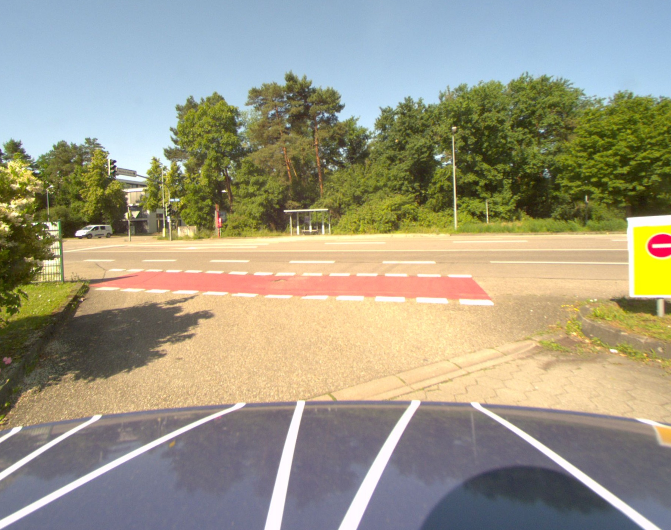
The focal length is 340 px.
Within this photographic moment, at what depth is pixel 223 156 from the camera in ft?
111

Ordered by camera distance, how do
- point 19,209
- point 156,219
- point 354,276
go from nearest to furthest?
point 19,209, point 354,276, point 156,219

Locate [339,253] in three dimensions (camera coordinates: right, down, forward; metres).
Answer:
(0.10, -0.47, 13.68)

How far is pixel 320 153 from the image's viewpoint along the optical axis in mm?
42416

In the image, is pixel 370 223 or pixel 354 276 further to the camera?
pixel 370 223

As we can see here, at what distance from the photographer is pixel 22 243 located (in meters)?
3.26

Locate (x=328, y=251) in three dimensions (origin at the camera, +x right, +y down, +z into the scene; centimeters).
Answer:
(-36, -58, 1443)

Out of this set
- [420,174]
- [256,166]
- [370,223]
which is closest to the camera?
[370,223]

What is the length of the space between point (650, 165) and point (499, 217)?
11.7 meters

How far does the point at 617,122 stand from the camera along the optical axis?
24.1 m

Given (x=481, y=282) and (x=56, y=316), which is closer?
(x=56, y=316)

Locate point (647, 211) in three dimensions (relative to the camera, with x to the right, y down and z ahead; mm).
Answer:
(34799, -6286, 41737)

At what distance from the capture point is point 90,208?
146ft

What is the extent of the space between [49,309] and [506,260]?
1174 centimetres

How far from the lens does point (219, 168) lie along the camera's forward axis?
119 feet

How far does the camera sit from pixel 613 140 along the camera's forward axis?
80.8 feet

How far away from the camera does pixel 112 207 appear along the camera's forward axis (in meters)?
48.0

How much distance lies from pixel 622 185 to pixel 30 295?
99.8 feet

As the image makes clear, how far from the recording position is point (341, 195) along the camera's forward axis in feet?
113

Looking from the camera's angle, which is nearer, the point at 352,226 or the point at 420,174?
the point at 352,226

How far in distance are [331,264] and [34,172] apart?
6307 centimetres

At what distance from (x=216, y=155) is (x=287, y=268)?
88.7 ft

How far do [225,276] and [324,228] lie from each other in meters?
23.6
